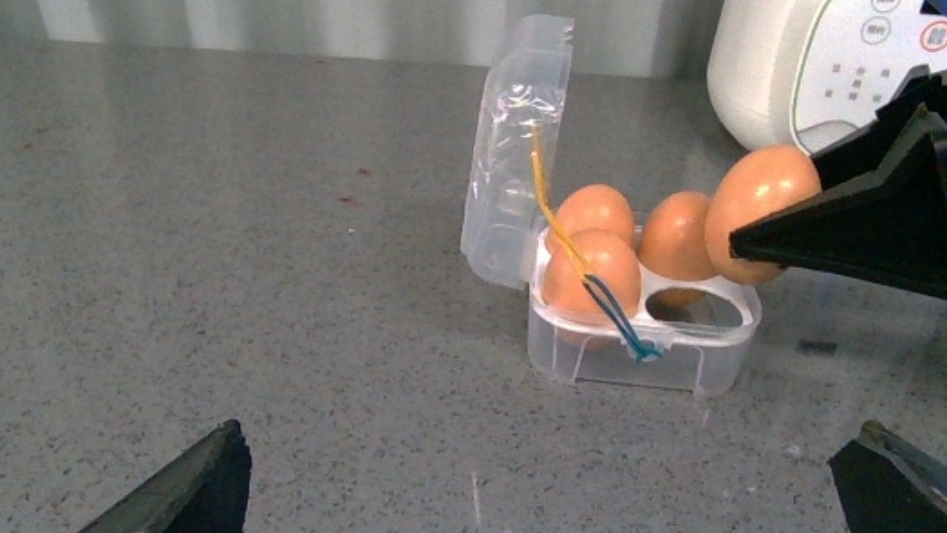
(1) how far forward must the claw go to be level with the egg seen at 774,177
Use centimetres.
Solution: 18.5
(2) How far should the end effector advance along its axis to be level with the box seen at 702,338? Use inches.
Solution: 6.9
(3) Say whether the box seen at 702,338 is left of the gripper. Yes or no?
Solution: No.
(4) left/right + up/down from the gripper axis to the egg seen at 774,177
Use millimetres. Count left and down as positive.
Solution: -105, 29
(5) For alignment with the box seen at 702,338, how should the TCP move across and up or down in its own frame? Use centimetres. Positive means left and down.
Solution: -8.6, 9.8
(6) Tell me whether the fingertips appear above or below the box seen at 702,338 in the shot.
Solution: Below.
